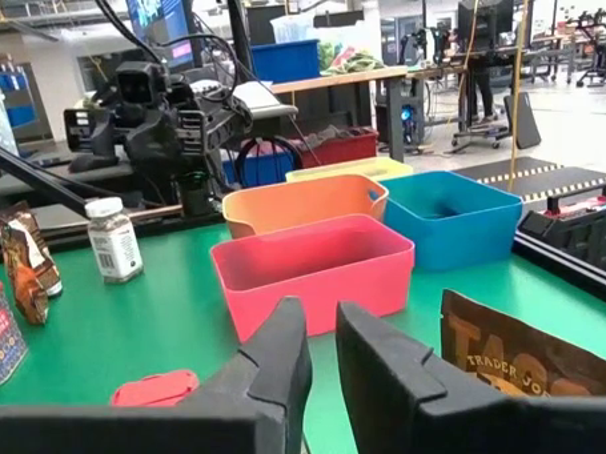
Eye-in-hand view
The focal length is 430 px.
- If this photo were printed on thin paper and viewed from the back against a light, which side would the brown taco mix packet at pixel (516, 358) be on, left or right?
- Left
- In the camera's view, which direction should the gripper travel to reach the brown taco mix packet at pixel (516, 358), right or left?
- Right
